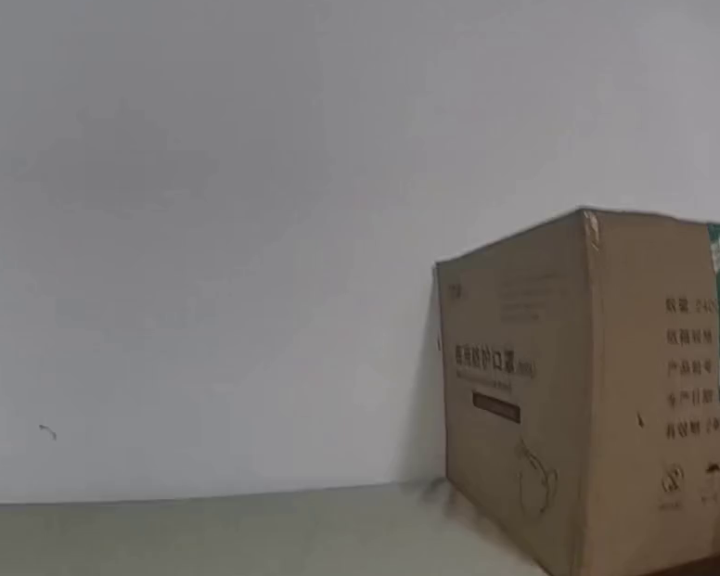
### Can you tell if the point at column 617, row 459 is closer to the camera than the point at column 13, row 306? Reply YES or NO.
YES

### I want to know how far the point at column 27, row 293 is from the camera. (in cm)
~105.9 cm

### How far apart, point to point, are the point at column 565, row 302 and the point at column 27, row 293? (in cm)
~110.1 cm

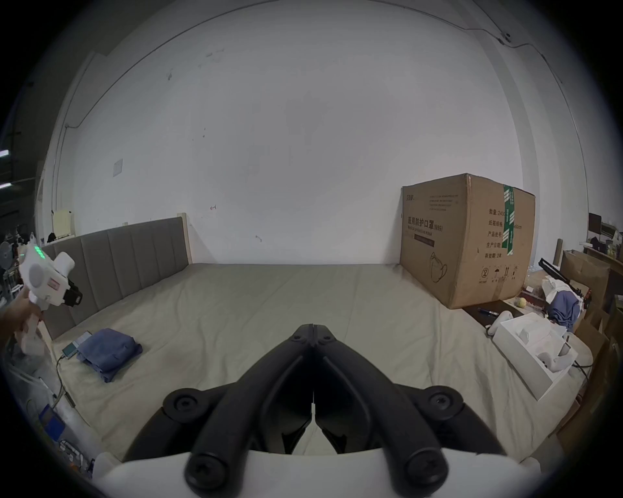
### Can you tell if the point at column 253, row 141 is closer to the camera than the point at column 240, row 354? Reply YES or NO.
NO

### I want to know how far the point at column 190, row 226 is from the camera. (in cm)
~119.7 cm

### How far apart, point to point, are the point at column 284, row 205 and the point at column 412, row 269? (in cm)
~85.4 cm

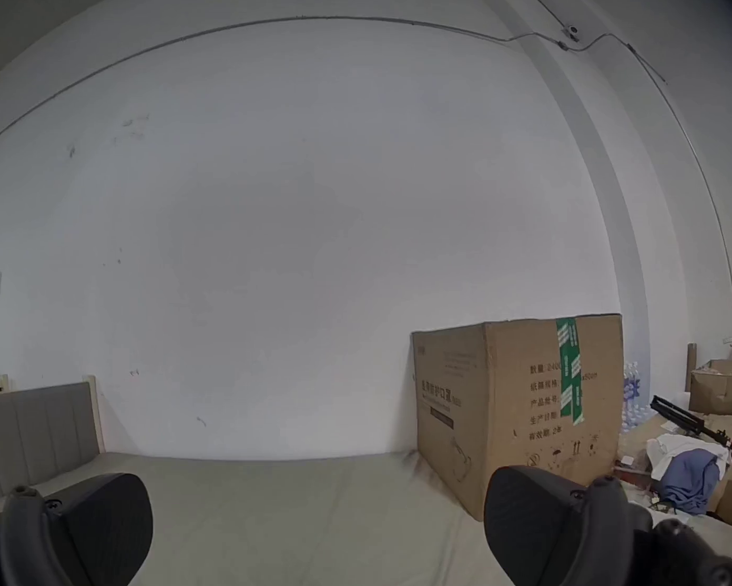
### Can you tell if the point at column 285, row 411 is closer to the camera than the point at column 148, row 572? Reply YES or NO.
NO

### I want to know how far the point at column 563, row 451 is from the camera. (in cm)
~62.5 cm

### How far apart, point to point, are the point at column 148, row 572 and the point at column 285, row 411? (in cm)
~83.6 cm

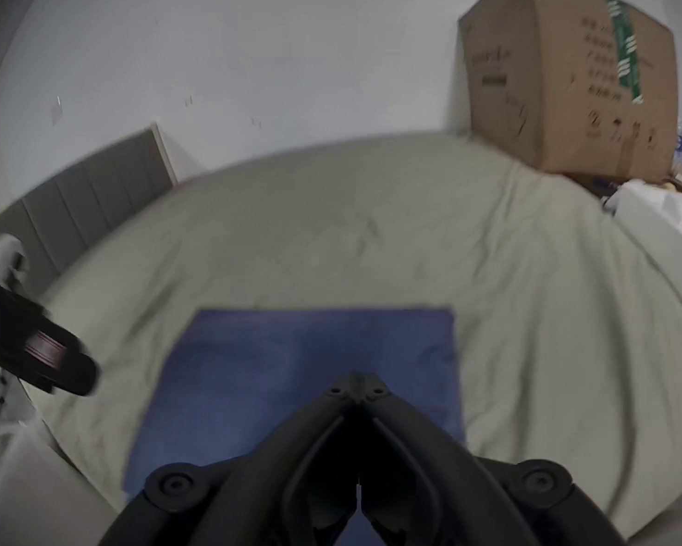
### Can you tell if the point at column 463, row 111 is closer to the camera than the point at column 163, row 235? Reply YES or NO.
NO

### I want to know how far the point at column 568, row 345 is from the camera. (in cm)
~15.1 cm

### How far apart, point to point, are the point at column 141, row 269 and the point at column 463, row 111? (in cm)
~119.5 cm

